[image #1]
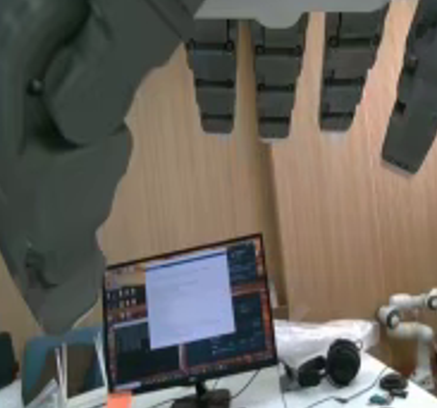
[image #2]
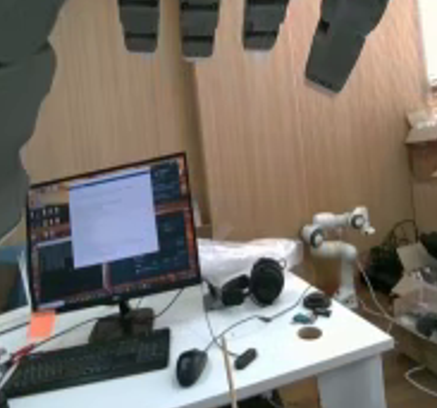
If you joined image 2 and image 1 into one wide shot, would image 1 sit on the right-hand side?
No
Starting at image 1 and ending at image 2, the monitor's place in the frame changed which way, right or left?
Left
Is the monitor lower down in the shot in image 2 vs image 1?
No
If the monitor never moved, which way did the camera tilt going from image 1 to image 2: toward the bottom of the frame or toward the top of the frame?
Toward the bottom of the frame
